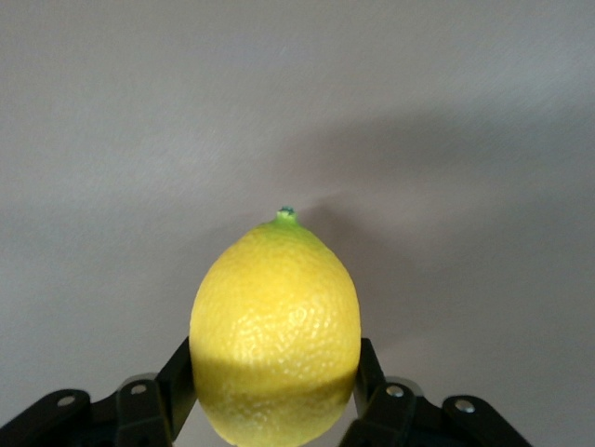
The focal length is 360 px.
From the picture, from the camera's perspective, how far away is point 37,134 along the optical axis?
0.176 meters

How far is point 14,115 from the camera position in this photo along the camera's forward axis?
17.5cm

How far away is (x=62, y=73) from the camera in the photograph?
16.9cm

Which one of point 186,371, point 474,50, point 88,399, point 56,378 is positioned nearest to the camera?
point 88,399

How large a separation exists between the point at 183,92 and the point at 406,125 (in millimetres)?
104

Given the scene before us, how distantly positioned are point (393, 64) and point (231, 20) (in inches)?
2.93

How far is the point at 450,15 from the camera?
6.01 inches

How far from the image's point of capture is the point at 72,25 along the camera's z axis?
0.537ft

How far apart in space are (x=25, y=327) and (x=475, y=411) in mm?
225

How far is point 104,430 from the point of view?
4.03 inches

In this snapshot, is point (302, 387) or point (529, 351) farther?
point (529, 351)

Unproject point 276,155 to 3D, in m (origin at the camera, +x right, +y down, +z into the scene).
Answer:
(-0.011, -0.034, 0.170)

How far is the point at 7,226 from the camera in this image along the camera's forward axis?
187 mm

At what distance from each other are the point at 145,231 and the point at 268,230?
0.273 feet

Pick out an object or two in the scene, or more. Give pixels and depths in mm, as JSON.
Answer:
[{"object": "lemon", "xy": [276, 328], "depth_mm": 113}]

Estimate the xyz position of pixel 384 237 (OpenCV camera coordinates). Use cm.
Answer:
(4.1, 0.5, 17.5)

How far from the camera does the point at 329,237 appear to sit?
6.97 inches

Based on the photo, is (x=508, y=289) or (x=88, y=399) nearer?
(x=88, y=399)
